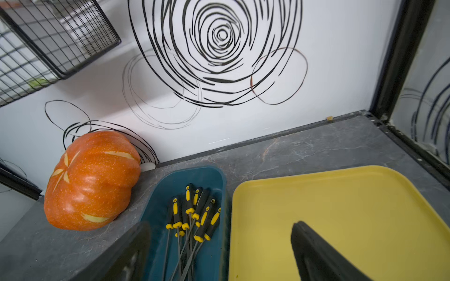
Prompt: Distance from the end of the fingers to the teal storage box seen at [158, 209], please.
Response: ~28.7 cm

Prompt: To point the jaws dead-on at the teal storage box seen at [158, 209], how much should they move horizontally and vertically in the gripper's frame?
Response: 13.4 cm to the left, then 18.5 cm down

